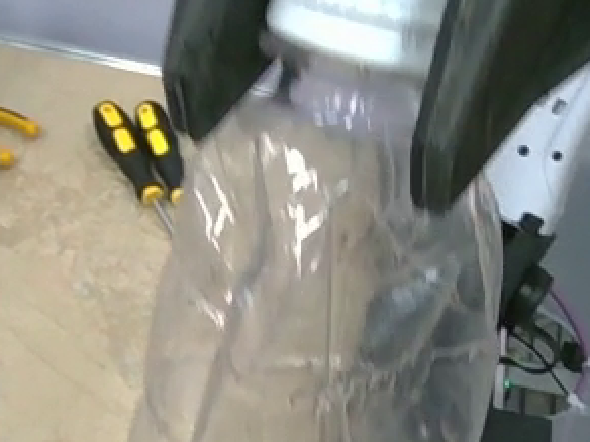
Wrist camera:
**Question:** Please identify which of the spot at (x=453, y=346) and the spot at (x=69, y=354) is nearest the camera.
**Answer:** Of the spot at (x=453, y=346) and the spot at (x=69, y=354), nearest the camera position is the spot at (x=453, y=346).

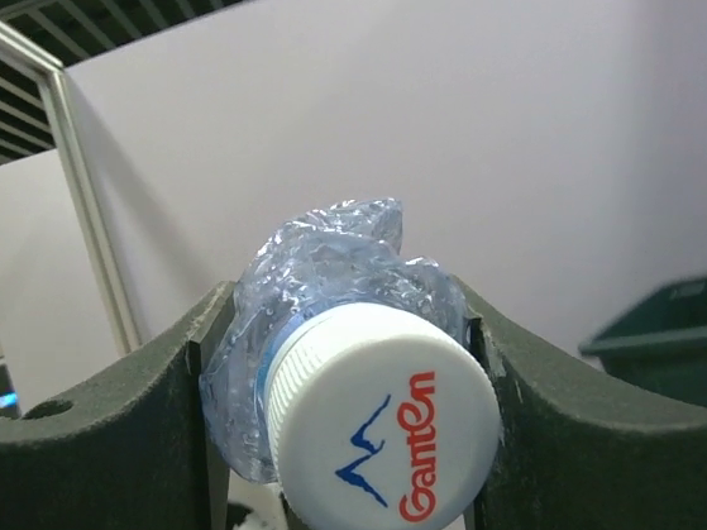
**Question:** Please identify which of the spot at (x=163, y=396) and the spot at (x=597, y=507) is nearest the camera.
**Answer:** Of the spot at (x=163, y=396) and the spot at (x=597, y=507), nearest the camera position is the spot at (x=597, y=507).

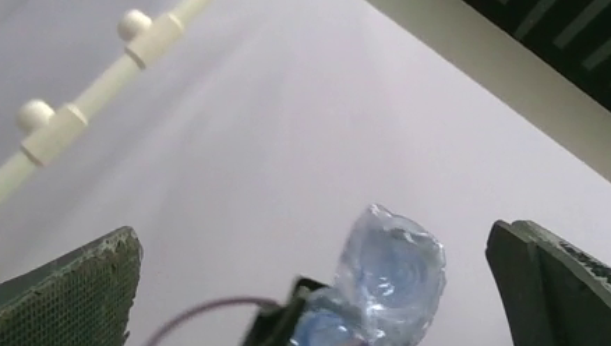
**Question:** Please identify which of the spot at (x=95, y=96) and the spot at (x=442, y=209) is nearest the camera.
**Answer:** Of the spot at (x=95, y=96) and the spot at (x=442, y=209), nearest the camera position is the spot at (x=95, y=96).

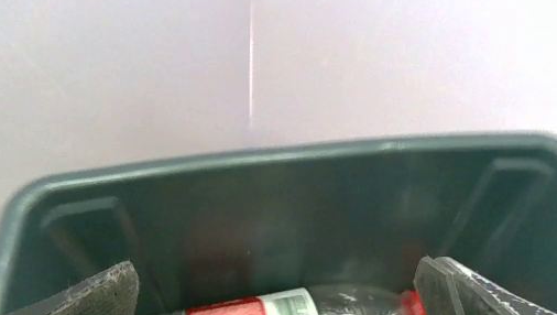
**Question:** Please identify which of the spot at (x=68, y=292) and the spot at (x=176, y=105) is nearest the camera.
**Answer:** Of the spot at (x=68, y=292) and the spot at (x=176, y=105), nearest the camera position is the spot at (x=68, y=292).

